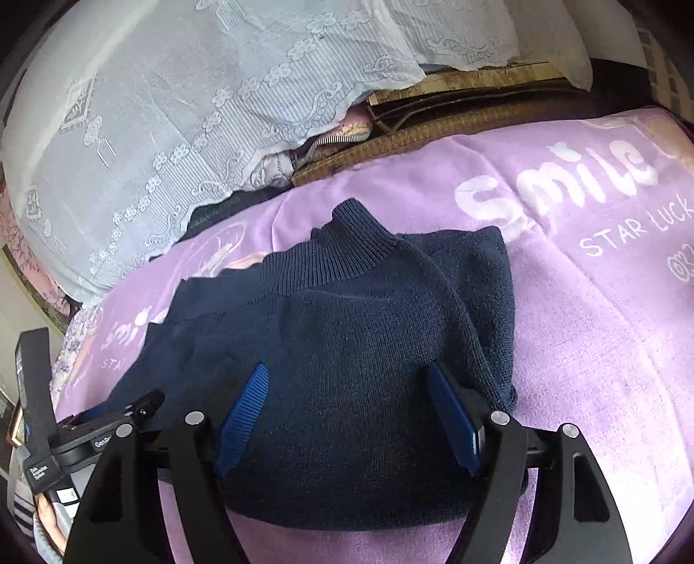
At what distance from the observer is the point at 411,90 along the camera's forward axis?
352 mm

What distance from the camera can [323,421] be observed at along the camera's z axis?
0.118 m

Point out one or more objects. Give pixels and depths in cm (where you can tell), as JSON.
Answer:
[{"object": "lace cloth", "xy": [174, 108]}, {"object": "sheet", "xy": [585, 347]}, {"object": "sweater", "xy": [347, 325], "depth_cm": 15.8}]

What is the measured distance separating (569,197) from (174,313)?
406mm

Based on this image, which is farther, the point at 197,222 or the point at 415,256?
the point at 197,222

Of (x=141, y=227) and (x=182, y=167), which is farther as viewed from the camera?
(x=141, y=227)

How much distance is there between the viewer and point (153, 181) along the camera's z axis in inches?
18.37

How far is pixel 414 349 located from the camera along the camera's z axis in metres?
0.126

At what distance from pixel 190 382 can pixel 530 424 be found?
0.216 meters

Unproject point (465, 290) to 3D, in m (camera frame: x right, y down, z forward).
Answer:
(0.066, -0.003, 0.140)

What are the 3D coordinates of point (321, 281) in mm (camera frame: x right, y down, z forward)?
(-20, -10, 200)

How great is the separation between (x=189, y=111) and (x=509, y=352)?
628mm

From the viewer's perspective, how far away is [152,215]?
518mm

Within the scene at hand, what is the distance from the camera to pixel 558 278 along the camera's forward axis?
12.2cm

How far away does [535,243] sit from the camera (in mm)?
145

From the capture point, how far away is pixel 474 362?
0.105 metres

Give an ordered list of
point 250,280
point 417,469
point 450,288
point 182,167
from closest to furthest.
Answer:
point 417,469
point 450,288
point 250,280
point 182,167

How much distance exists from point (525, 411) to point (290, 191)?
372 mm
